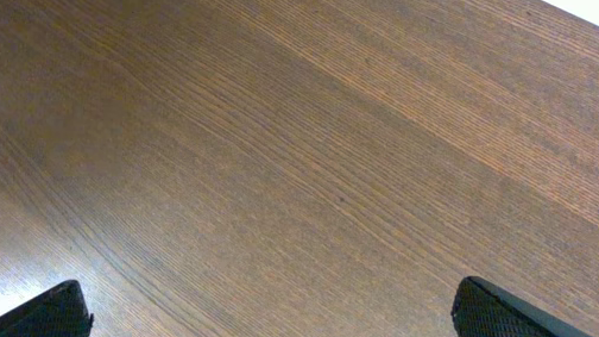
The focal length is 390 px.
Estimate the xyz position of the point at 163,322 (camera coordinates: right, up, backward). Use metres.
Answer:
(-0.127, -0.143, -0.352)

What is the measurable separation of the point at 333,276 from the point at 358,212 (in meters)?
0.060

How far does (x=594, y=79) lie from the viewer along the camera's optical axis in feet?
1.105

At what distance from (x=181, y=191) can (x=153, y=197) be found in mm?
29

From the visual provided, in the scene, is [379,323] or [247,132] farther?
[247,132]

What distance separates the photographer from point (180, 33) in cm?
38.2

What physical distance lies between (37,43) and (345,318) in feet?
1.393

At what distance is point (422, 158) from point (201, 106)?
21.1cm

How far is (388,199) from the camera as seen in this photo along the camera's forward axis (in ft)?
1.128

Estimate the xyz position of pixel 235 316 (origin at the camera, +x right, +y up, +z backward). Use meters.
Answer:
(-0.058, -0.133, -0.346)

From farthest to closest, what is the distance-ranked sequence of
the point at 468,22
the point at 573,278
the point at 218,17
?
the point at 218,17 > the point at 468,22 > the point at 573,278

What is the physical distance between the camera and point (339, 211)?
0.347 metres

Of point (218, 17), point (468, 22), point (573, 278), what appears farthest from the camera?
point (218, 17)

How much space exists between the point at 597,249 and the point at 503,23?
204 millimetres

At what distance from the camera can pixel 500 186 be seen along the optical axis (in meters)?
0.335

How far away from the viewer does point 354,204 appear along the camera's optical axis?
34.6cm

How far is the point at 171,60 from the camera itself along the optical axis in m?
0.380

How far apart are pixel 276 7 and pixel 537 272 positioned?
32.8 cm

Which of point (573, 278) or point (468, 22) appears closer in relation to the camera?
point (573, 278)

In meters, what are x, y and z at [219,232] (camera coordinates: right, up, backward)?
(-0.075, -0.060, -0.356)

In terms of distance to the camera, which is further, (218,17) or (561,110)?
(218,17)

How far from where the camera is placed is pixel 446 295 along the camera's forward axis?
33.0 centimetres

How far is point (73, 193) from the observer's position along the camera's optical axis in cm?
37.5
